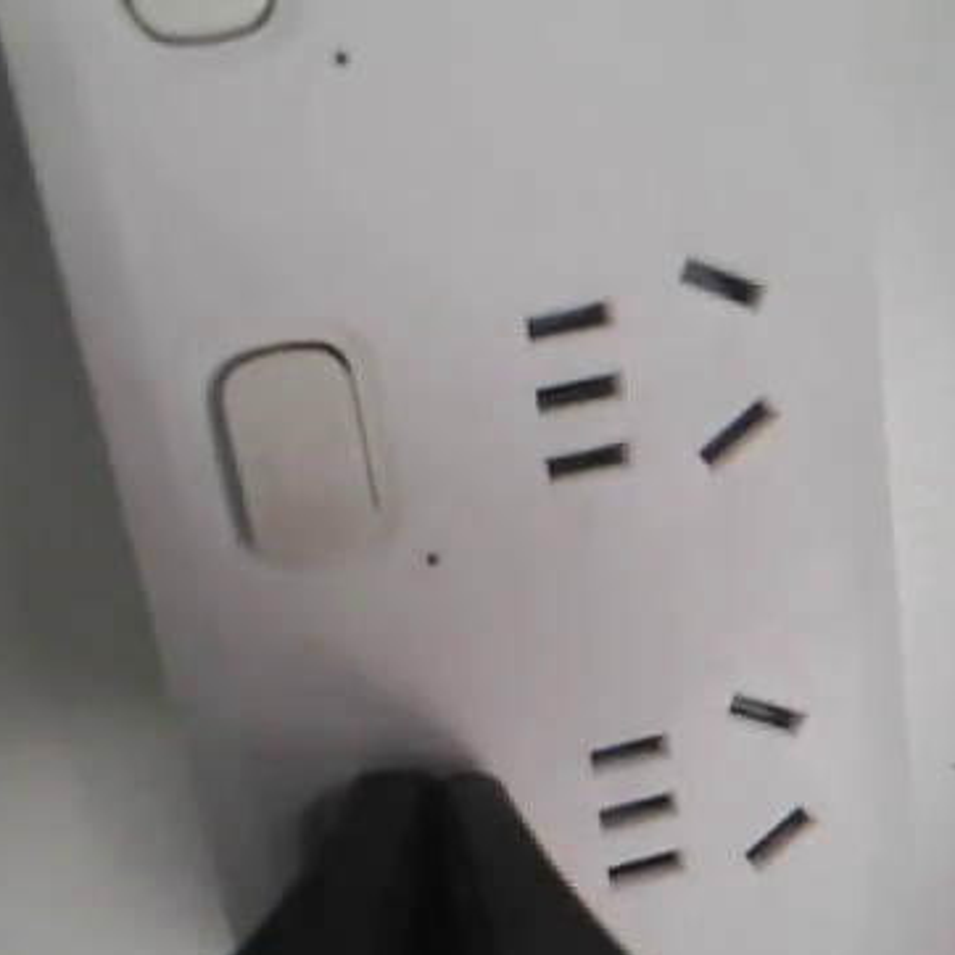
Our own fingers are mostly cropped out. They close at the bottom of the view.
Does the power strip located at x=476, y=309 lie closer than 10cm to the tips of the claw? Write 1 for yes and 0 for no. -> 1
